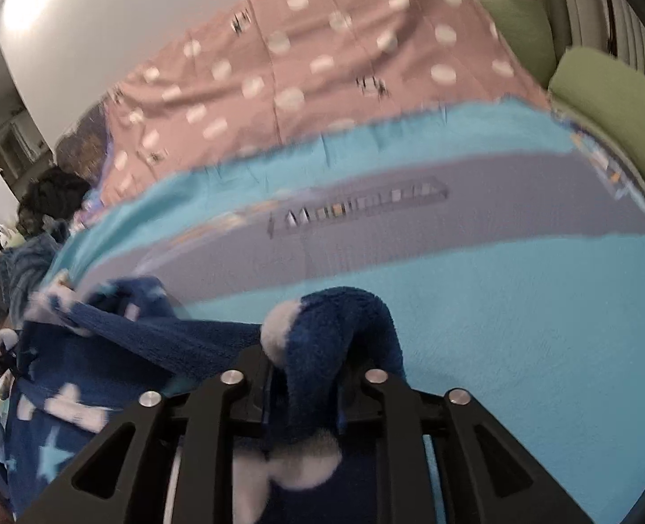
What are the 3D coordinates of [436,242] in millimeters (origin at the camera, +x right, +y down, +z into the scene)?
(86, -14, 194)

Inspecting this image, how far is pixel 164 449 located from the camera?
0.05 m

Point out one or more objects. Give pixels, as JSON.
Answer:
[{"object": "fleece", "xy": [99, 366]}]

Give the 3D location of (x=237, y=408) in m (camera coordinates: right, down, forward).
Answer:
(-0.023, 0.041, 0.066)

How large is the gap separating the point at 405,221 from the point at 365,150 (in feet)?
1.02

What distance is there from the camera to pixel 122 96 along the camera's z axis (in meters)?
0.75

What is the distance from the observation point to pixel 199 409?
5.9 cm

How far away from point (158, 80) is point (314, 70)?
624 mm

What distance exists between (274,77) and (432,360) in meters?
0.79

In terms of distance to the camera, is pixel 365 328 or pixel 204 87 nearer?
pixel 365 328

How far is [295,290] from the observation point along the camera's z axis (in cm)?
19.9

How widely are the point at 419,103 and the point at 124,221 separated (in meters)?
0.71

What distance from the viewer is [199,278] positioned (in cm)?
24.0

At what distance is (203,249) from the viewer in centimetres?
27.3

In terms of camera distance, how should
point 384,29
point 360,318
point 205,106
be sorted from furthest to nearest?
point 205,106, point 384,29, point 360,318

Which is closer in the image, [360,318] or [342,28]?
[360,318]

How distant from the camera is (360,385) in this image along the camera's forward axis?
0.08 metres

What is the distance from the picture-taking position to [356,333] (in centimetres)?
9.2
